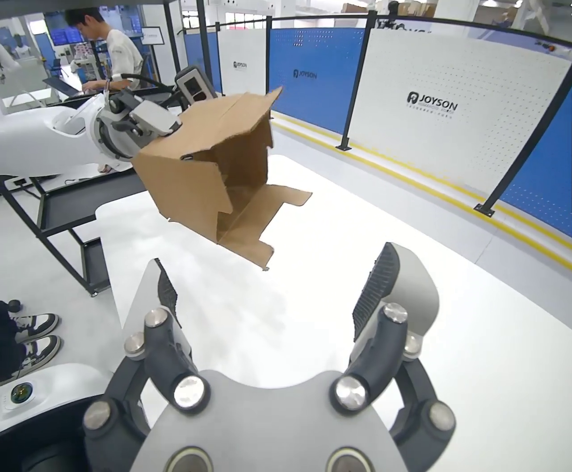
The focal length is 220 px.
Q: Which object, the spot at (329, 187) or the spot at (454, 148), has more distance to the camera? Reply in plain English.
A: It would be the spot at (454, 148).
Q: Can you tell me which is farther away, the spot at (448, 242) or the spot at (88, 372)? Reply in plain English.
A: The spot at (448, 242) is further.
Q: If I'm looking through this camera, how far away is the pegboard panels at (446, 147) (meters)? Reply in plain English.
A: Around 1.632 metres.
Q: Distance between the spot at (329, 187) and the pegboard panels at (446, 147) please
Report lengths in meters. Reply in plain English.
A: Roughly 1.697 metres in a straight line.
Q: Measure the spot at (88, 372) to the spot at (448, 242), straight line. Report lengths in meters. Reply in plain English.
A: About 1.808 metres, straight-line.
